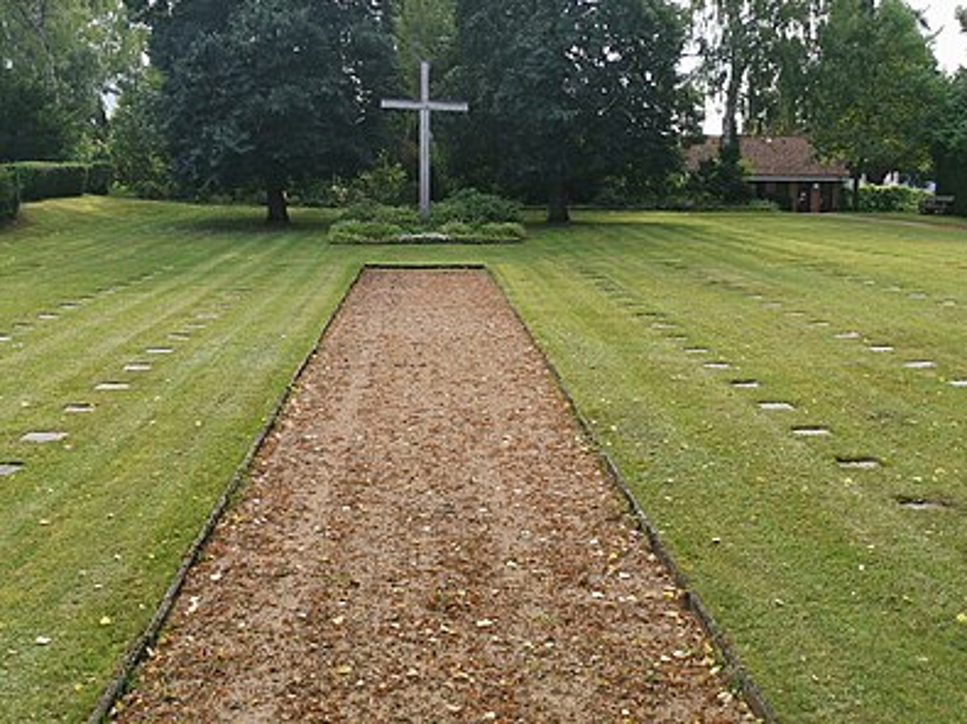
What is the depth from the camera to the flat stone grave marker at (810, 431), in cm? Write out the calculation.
Edge pixels: (790, 432), (830, 431)
Real size across the view ≈ 26.3 cm
Apparent size = sqrt((830 - 790)^2 + (432 - 431)^2) = 40 px
Focal length ≈ 1030 px
Depth = focal length * real size / apparent size = 1030 * 26.3 / 40 = 677.2 cm
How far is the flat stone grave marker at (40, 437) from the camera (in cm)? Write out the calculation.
Edge pixels: (21, 437), (66, 437)
Real size across the view ≈ 29.6 cm
Apparent size = 66 - 21 = 45 px
Depth = focal length * real size / apparent size = 1030 * 29.6 / 45 = 677.5 cm
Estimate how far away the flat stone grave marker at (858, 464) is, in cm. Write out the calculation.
Edge pixels: (837, 463), (880, 463)
Real size across the view ≈ 25.9 cm
Apparent size = 880 - 837 = 43 px
Depth = focal length * real size / apparent size = 1030 * 25.9 / 43 = 620.4 cm
